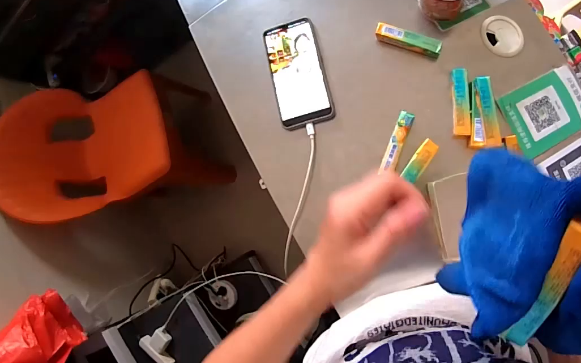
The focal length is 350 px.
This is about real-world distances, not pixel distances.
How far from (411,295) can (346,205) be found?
0.728 feet

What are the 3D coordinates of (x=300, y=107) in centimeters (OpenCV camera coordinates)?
(1.2, -10.1, 46.9)

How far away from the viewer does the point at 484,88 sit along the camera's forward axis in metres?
0.381

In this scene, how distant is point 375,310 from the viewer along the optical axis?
15.47 inches

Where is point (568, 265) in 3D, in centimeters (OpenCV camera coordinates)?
(14.3, 4.3, 13.5)

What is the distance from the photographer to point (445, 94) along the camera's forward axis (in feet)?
1.447

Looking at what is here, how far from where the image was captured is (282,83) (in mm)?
478

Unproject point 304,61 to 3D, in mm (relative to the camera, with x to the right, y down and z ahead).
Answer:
(16, -169, 471)

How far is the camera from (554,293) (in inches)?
5.66

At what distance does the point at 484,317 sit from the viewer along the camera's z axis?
6.65 inches

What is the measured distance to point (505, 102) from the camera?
406mm

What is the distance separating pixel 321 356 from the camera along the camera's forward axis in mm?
385

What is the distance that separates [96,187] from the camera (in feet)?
3.083
